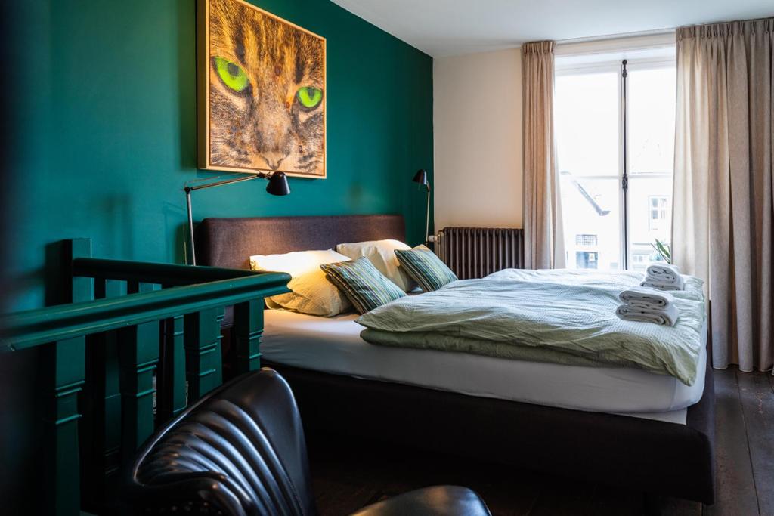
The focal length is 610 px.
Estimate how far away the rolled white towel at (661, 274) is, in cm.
347.7
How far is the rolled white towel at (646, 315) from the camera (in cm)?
241.8
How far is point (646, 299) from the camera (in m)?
2.46
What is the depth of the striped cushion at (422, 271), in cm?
380.5
